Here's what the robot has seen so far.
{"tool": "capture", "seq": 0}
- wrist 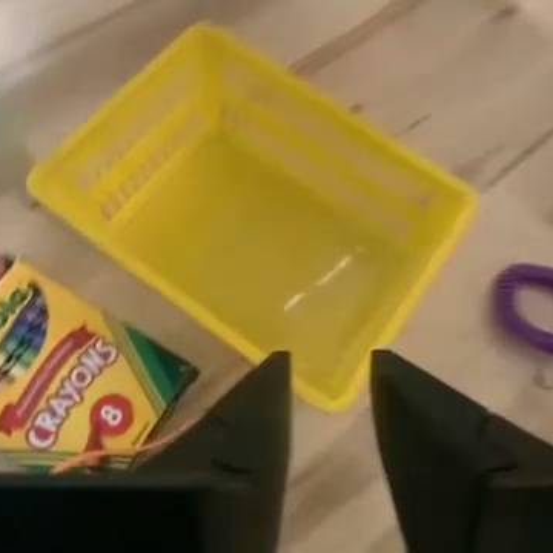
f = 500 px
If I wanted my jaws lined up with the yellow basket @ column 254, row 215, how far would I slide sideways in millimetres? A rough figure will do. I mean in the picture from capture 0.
Left: 29 mm
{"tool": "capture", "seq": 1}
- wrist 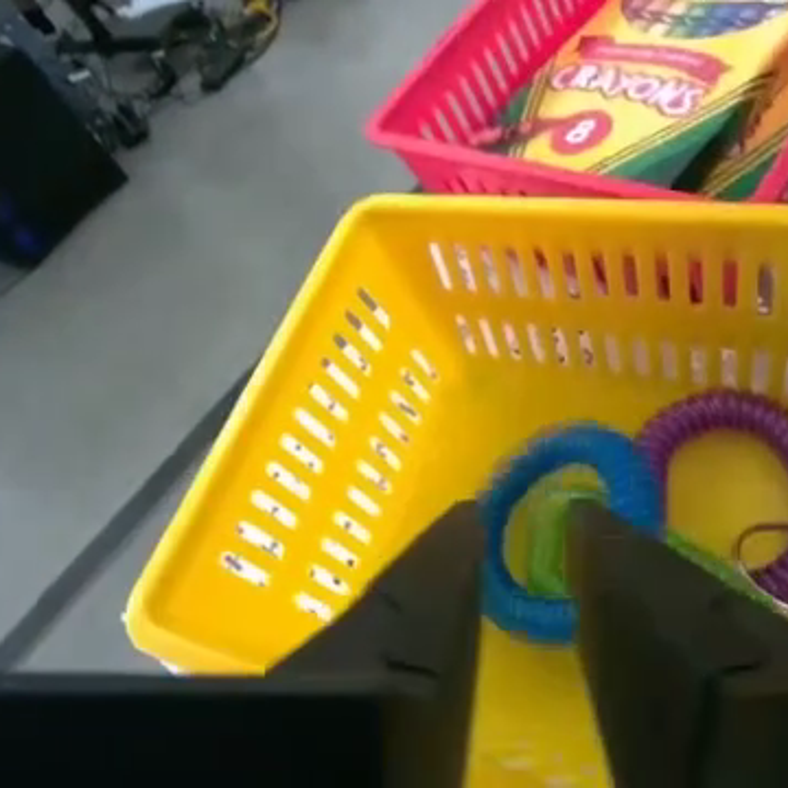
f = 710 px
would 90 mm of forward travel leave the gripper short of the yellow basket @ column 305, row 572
No
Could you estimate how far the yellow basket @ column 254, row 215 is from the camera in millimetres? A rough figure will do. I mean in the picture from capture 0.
260 mm
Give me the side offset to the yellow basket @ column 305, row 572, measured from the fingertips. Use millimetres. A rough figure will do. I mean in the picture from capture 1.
Left: 46 mm
